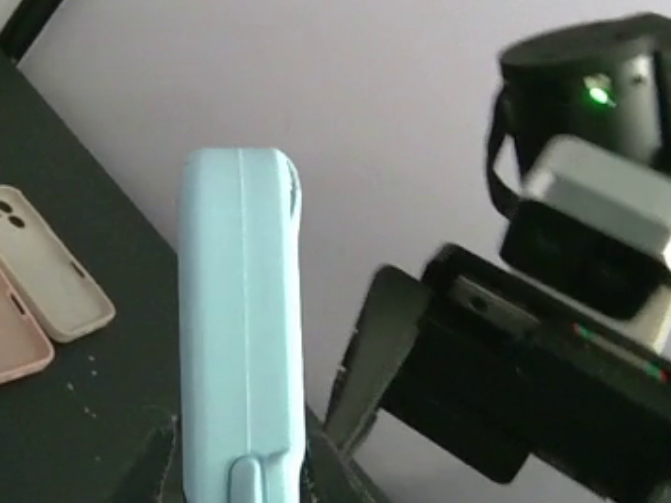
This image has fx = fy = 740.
> So which is further, point (364, 240) or point (385, 324)?
point (364, 240)
> Depth to point (409, 187), please. Give it in millimetres. Number only.
760
> At what distance from the camera does point (372, 405) appear (millimetres)? Number only.
233
> Checking: how far is point (55, 360) from my camera right now (millimetres)? Number only.
523
> How much distance separates the camera from point (266, 421) (millimetres)? Number only.
77
> What is the true 3D distance from point (364, 240) to point (409, 187) (millimetres)? Number only.
72
> distance camera point (343, 272)
Give it in millimetres. Number only.
793
